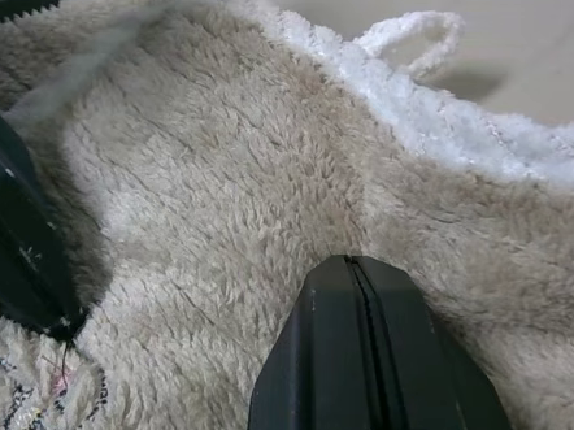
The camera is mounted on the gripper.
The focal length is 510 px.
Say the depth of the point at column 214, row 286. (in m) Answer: 0.093 metres.
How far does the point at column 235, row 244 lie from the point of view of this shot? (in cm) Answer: 9.7 centimetres.
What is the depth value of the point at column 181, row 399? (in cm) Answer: 8.0 centimetres.
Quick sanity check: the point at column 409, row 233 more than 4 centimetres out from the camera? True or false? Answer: True.
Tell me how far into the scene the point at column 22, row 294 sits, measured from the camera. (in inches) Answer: 3.5 inches.
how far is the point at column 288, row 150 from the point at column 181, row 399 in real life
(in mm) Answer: 52 millimetres.
